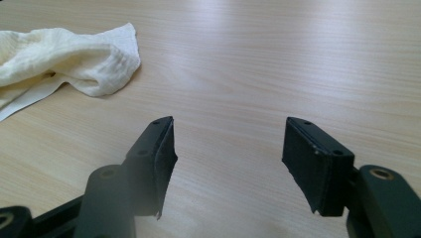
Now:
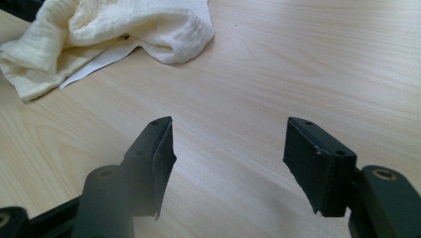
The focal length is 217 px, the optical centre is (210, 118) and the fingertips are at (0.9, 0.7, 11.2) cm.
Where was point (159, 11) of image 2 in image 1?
[80, 47]
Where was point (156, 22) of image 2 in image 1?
[80, 57]
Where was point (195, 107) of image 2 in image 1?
[122, 135]
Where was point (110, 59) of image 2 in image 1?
[34, 98]
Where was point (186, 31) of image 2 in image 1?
[109, 64]
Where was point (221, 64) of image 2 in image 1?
[148, 91]
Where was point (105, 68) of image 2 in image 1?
[29, 108]
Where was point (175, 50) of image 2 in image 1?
[100, 82]
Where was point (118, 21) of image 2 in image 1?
[37, 59]
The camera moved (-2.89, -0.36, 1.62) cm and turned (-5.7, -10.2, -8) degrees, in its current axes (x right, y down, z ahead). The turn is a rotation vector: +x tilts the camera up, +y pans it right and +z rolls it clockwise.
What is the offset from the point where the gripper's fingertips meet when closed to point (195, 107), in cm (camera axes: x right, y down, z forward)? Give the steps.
Same point in image 1: (122, 135)
Lens distortion: small
With the camera's turn undone = (122, 135) rotated by (5.7, 10.2, 8) degrees = (164, 104)
Shift in x = 164 - 195 = -31 px
Pixels from centre = 164 - 210 = -46 px
Depth = (focal length * move right - pixels from centre * move ahead) / shift = (217 * (-2.89) - (-46) * 1.62) / (-31) = (-627.13 - (-74.52)) / (-31) = -552.61 / (-31) = 17.8 cm
Right of the camera = (x - centre x) * depth / focal length = (195 - 210) * 17.8 / 217 = -1.2 cm
Down from the camera = (y - centre y) * depth / focal length = (107 - 118) * 17.8 / 217 = -0.9 cm
Offset = (right, down, depth) - fingertips = (-1.2, -0.9, 17.8) - (0.9, 0.7, 11.2) = (-2.1, -1.6, 6.6) cm
Is that point where the fingertips would close? no
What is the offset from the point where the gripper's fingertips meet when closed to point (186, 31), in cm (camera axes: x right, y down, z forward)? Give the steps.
Same point in image 1: (109, 64)
Lens distortion: small
With the camera's turn undone = (109, 64) rotated by (5.7, 10.2, 8) degrees = (160, 34)
Shift in x = 160 - 186 = -26 px
Pixels from centre = 160 - 210 = -50 px
Depth = (focal length * move right - pixels from centre * move ahead) / shift = (217 * (-2.89) - (-50) * 1.62) / (-26) = (-627.13 - (-81)) / (-26) = -546.13 / (-26) = 21.0 cm
Right of the camera = (x - centre x) * depth / focal length = (186 - 210) * 21.0 / 217 = -2.3 cm
Down from the camera = (y - centre y) * depth / focal length = (31 - 118) * 21.0 / 217 = -8.4 cm
Offset = (right, down, depth) - fingertips = (-2.3, -8.4, 21.0) - (0.9, 0.7, 11.2) = (-3.2, -9.1, 9.8) cm
Is that point where the fingertips would close? no
